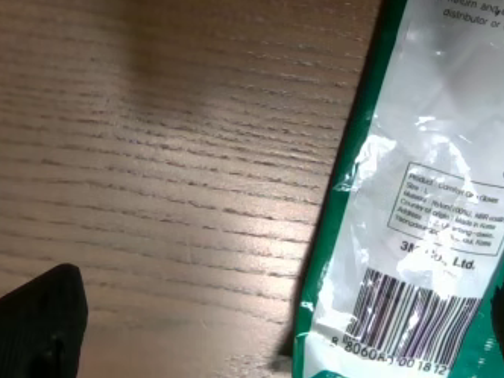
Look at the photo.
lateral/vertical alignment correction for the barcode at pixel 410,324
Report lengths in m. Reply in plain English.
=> Needs 0.040 m to the right and 0.056 m down to point at the barcode at pixel 410,324.
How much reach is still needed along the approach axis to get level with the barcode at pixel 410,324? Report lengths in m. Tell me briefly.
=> Estimated 0.042 m.
